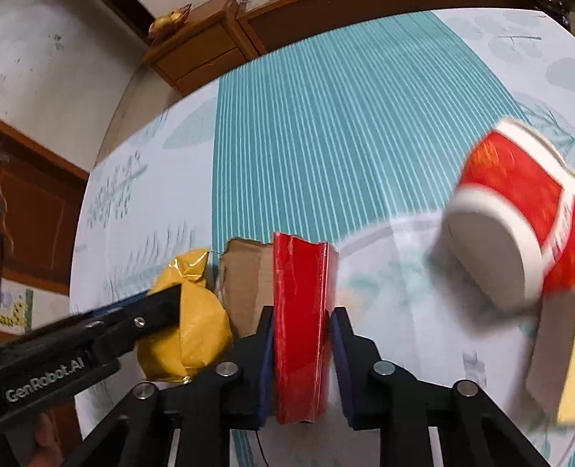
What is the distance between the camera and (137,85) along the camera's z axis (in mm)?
2113

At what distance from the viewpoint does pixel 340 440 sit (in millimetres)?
106

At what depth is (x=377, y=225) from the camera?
13.7cm

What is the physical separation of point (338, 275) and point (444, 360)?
6.8 centimetres

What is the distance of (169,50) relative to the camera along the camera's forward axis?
1001 millimetres

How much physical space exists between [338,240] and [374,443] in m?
0.106

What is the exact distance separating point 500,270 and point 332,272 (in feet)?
0.239

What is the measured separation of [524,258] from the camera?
0.204ft

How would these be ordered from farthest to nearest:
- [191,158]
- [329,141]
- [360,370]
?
[191,158], [329,141], [360,370]

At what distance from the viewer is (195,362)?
11.1 cm

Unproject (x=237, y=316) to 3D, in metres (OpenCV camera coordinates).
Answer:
(-0.025, 0.040, 0.128)

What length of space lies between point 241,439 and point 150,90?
2.483 m

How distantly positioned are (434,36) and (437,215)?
0.561 feet

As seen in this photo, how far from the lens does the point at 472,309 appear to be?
0.104 meters

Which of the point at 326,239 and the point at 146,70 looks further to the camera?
the point at 146,70

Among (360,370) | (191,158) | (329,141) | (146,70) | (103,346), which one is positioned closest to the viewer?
(360,370)

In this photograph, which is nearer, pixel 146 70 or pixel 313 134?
pixel 313 134

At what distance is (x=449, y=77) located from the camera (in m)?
0.148

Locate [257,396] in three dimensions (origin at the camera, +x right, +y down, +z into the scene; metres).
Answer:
(-0.009, 0.045, 0.067)

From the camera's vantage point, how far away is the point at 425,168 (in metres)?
0.136

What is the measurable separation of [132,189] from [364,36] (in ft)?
0.853

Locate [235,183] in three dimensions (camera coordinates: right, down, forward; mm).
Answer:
(-35, -34, 185)

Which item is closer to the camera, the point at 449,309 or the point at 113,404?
the point at 449,309
